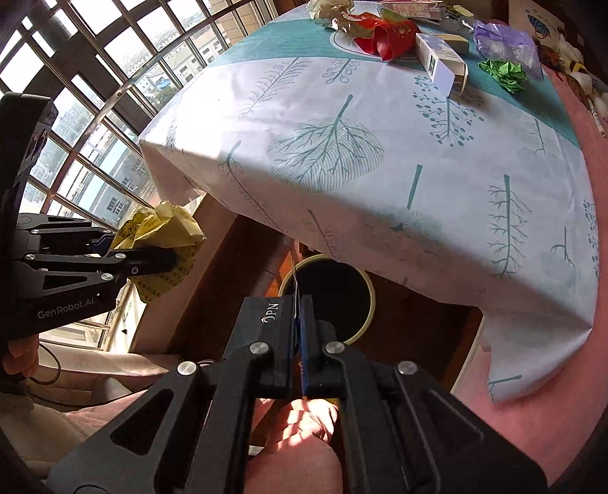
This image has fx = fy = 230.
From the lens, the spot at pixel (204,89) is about 31 centimeters away.
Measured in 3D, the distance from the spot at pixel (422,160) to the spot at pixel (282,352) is 17 centimeters.
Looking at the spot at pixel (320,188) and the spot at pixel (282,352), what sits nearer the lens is the spot at pixel (282,352).
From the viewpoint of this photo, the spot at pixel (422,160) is 16 centimeters away.
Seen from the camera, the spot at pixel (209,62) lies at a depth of 58 centimeters.
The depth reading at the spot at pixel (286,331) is 9 centimeters.
